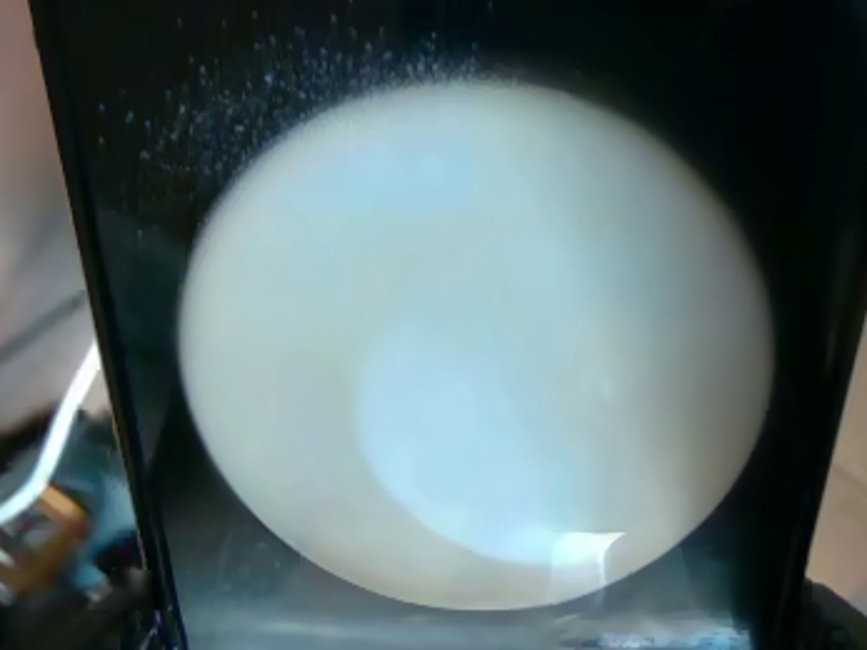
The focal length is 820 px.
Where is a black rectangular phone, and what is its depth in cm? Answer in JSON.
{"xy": [725, 13], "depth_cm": 6.5}
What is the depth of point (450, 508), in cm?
8.4
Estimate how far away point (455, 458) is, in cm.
8.1
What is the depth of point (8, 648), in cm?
47.0
